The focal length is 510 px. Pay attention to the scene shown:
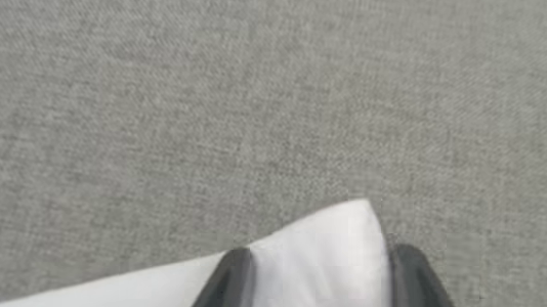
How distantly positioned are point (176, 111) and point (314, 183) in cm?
3.9

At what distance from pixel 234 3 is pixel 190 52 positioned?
19 mm

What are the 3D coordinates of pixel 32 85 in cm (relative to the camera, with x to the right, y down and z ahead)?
(-5.9, -1.7, 13.0)

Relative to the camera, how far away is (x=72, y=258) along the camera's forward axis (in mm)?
116

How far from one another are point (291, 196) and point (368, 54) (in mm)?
45

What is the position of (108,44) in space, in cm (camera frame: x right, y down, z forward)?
(-4.2, -2.8, 13.4)

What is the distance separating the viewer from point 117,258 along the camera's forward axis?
0.116 m

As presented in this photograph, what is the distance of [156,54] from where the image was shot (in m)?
0.134

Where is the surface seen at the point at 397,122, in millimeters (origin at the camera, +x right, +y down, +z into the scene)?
(32, -8, 129)

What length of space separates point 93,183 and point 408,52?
0.087 meters

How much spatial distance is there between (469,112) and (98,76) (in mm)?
96

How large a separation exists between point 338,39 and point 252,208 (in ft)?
0.171

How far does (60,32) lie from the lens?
5.32 inches

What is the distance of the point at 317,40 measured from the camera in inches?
5.39

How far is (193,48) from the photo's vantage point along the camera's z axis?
134mm

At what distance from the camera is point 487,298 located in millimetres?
114

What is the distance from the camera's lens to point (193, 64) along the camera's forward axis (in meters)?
0.133

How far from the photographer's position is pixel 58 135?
125 mm
